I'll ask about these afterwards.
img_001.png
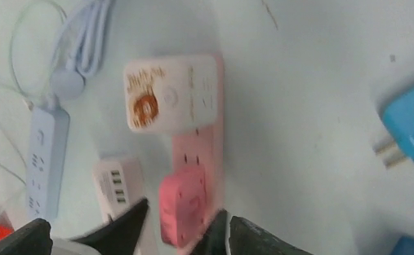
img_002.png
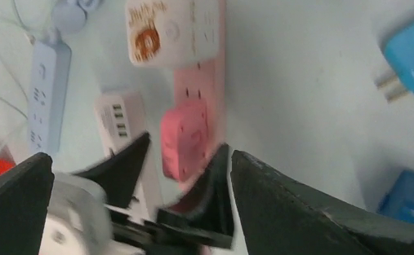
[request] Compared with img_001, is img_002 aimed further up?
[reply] No
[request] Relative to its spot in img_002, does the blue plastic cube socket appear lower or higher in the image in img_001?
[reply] Lower
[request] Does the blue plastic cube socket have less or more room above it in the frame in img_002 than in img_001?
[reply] Less
